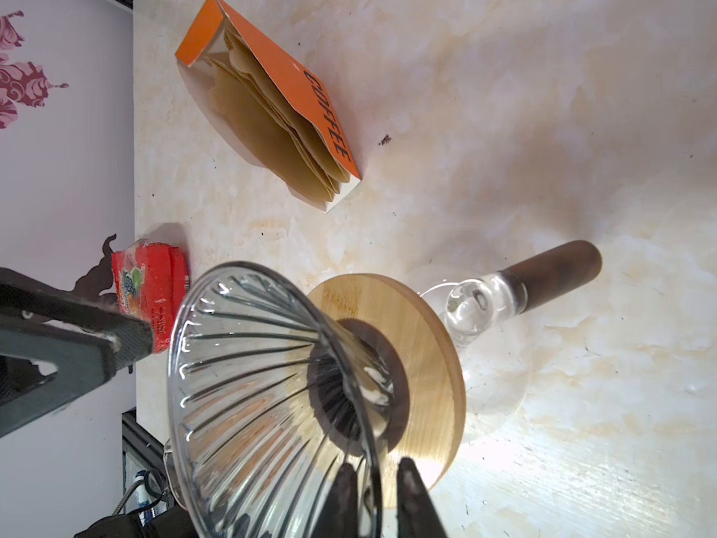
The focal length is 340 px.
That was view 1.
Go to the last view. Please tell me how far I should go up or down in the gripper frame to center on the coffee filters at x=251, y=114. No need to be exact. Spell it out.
eight centimetres up
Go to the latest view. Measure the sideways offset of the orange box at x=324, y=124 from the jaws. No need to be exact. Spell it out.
four centimetres to the left
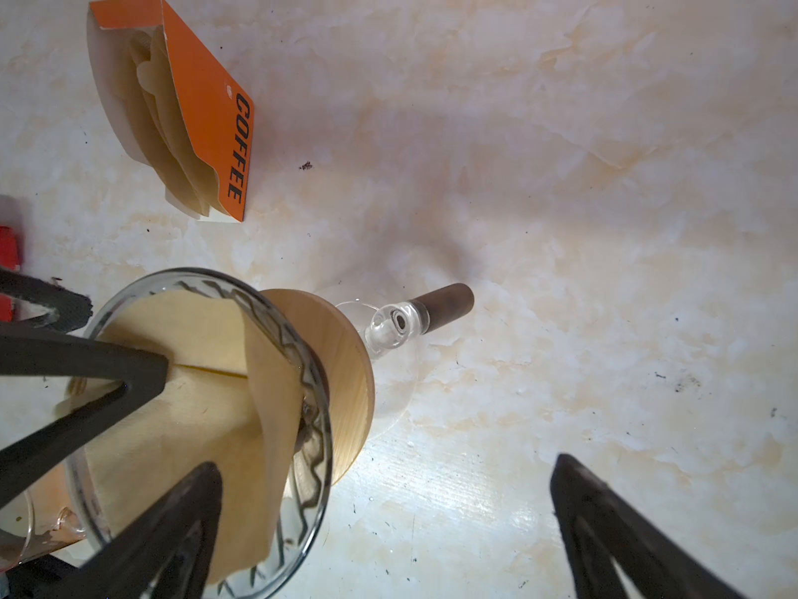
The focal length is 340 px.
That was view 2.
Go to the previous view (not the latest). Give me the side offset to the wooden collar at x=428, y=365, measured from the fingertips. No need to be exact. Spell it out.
two centimetres to the right
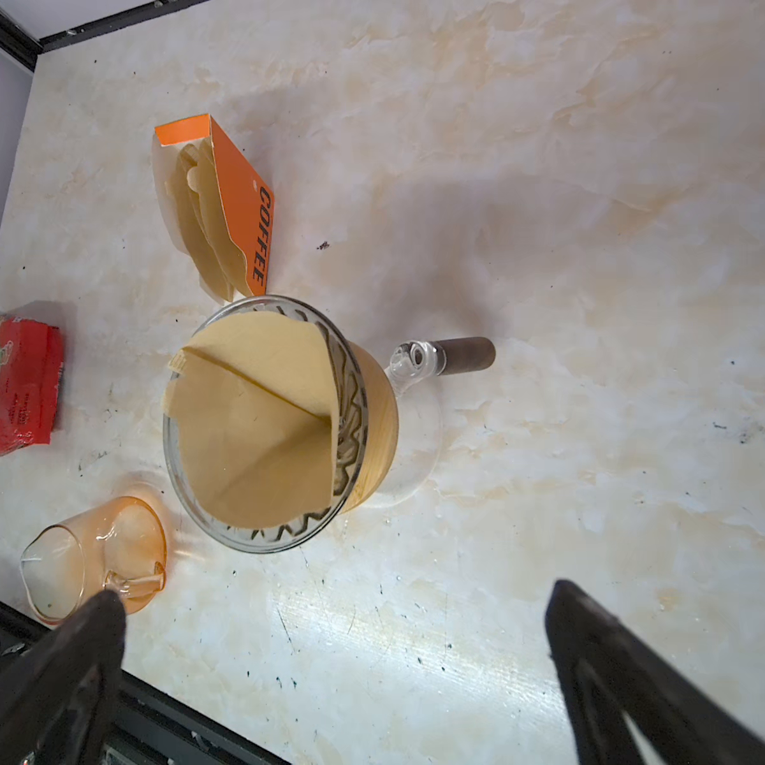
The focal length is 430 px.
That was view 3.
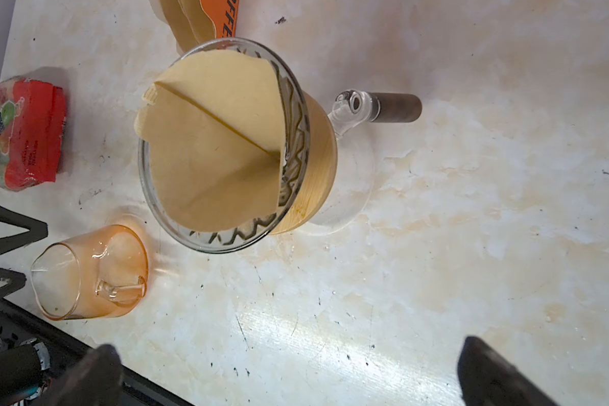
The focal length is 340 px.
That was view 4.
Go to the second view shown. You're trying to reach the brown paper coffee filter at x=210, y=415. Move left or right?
left
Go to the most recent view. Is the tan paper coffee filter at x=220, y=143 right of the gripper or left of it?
left
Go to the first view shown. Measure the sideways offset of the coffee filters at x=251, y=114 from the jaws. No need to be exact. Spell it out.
nine centimetres to the left
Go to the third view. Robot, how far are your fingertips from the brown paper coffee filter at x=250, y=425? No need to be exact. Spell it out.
fifteen centimetres
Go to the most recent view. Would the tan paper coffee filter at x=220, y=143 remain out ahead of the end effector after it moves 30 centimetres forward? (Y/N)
N
